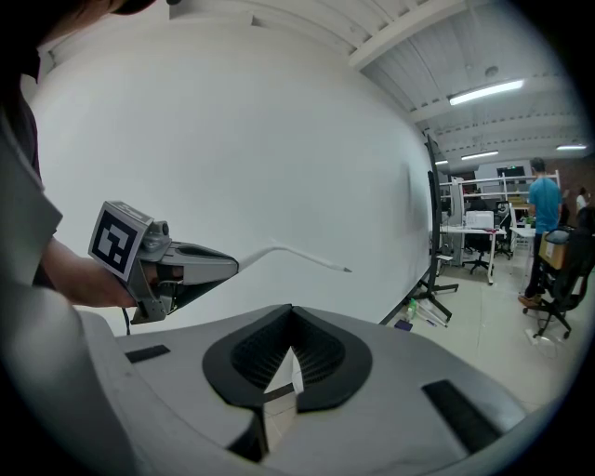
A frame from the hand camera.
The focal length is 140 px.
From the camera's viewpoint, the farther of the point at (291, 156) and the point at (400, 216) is the point at (400, 216).
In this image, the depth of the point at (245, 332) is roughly 6 centimeters.
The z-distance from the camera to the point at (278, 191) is 34 centimeters.
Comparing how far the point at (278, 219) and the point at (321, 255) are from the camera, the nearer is the point at (278, 219).
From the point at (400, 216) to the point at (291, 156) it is 55 centimeters.
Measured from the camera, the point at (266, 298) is 34 centimeters away.
